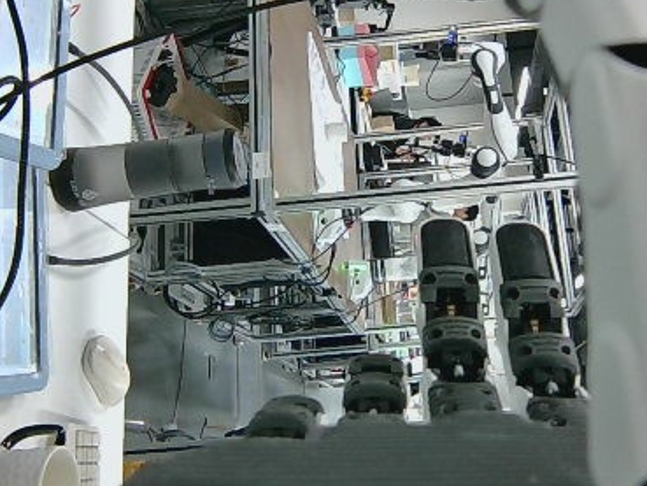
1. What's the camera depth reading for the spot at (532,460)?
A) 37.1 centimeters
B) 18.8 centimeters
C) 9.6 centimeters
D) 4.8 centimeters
B)
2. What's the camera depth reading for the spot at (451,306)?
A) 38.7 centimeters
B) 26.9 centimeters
B)
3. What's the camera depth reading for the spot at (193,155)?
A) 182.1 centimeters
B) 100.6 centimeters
B)
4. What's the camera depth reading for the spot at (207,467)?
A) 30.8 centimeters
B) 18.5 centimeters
B)
